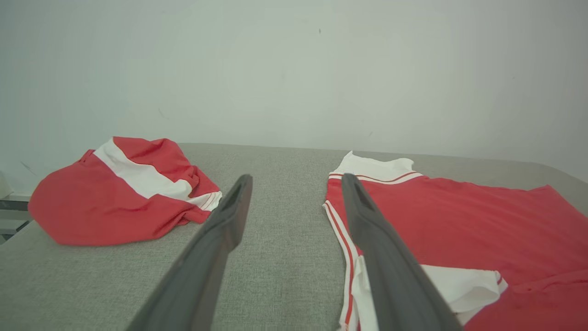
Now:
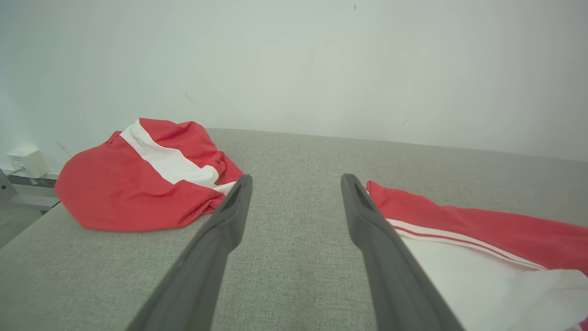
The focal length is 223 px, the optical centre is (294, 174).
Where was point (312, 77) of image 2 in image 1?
[281, 94]
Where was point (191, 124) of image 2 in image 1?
[164, 141]
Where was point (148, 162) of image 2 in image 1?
[122, 178]
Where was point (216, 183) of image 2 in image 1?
[189, 195]
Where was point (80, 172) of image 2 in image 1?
[54, 191]
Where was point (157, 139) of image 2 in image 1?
[131, 157]
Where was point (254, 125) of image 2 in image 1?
[228, 140]
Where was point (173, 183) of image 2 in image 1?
[148, 197]
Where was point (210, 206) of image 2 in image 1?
[184, 217]
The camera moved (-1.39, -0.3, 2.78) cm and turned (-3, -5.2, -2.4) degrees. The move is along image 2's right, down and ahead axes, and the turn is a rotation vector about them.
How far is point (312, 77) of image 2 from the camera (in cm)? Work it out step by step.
Match in image 1: (281, 94)
Lens distortion: small
With the camera's turn undone = (281, 94) rotated by (3, 5.2, 2.4) degrees = (305, 81)
Shift in x = 305 − 312 = -7 px, too small to triangulate
Depth ≈ 55.2 cm
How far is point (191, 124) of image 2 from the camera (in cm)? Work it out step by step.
Match in image 1: (164, 141)
Lens distortion: small
With the camera's turn undone = (164, 141) rotated by (3, 5.2, 2.4) degrees = (190, 126)
Shift in y = 126 − 124 = 2 px, too small to triangulate
Depth ≈ 29.6 cm
